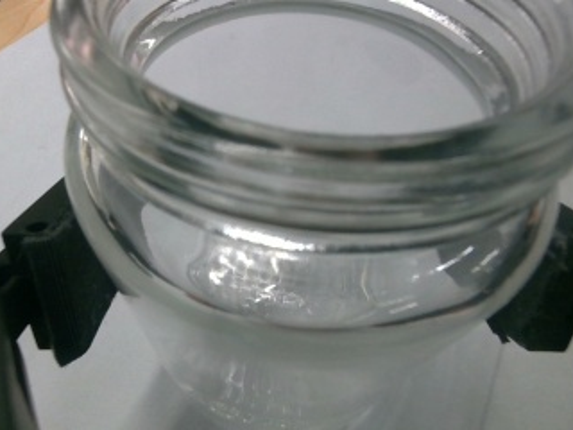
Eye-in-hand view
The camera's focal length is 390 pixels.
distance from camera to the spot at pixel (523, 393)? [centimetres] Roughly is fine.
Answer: 12cm
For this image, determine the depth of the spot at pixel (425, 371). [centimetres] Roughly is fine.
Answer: 13cm
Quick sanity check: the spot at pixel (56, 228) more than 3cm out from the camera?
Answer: Yep
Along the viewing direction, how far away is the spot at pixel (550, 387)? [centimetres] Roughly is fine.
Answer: 13cm
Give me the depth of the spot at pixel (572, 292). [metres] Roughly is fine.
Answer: 0.08m
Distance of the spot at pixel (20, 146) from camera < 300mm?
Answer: Yep
